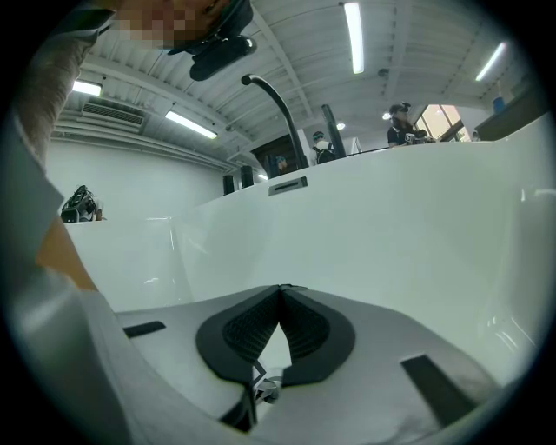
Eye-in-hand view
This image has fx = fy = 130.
Q1. I'm trying to tell which is farther from the camera, point (396, 244) or point (185, 146).
Options: point (396, 244) | point (185, 146)
A1. point (185, 146)

Q2. Is point (377, 172) less than 0.45 ft away from where the picture was taken?
Options: No | Yes
A2. No

Q3. Which sits in front relative to the camera, point (157, 207) or point (195, 195)?
Options: point (195, 195) | point (157, 207)
A3. point (157, 207)

Q4. Would point (187, 184) be farther from the viewpoint than point (254, 259)?
Options: No | Yes
A4. Yes

